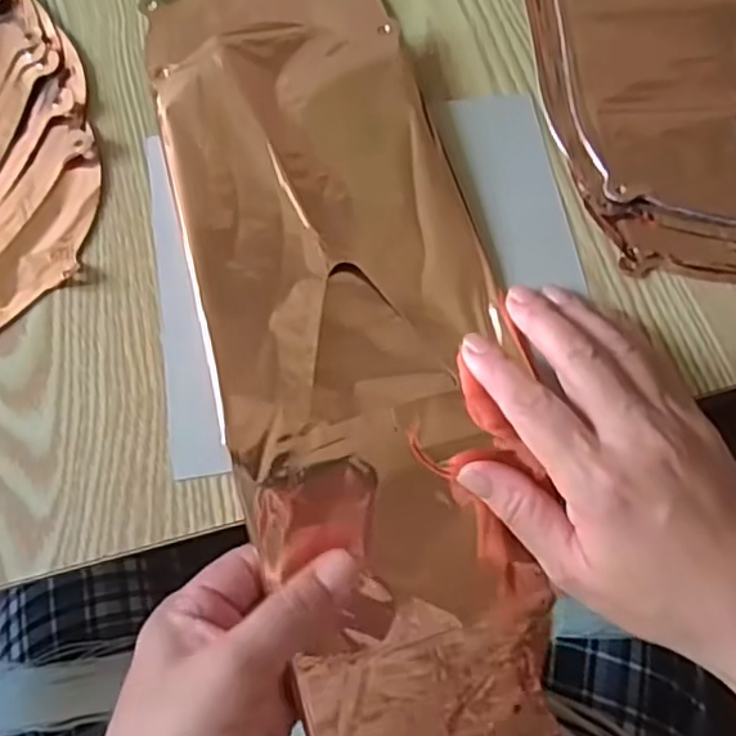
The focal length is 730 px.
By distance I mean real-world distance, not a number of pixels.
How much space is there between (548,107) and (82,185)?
23.2cm

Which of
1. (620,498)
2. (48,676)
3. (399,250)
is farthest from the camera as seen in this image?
(48,676)

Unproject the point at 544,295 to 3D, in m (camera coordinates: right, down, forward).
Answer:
(0.079, -0.033, 0.325)

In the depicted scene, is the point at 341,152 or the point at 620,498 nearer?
the point at 620,498

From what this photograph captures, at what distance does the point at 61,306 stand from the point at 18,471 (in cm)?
7.2

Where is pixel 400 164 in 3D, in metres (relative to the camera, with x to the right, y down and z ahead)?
(0.015, -0.096, 0.337)

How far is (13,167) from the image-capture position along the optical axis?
1.105ft

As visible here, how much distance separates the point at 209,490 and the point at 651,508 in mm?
168

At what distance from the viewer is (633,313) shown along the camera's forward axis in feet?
1.102

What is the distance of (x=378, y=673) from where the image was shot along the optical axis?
12.07 inches

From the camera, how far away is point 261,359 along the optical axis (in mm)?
307

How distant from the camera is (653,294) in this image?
1.111 ft

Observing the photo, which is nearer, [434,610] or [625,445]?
[625,445]

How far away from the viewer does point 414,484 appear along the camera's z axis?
313 mm

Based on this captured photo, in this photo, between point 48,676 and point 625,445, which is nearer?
point 625,445

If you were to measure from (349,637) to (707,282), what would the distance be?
0.225 meters

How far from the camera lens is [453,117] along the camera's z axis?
354mm

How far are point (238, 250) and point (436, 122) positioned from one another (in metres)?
0.118

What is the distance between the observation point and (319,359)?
31.1cm

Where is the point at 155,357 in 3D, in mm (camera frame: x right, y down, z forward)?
(-92, -5, 317)

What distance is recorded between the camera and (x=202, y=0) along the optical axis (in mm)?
367

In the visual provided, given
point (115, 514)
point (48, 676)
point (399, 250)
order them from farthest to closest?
1. point (48, 676)
2. point (399, 250)
3. point (115, 514)

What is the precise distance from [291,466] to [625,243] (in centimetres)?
18.6
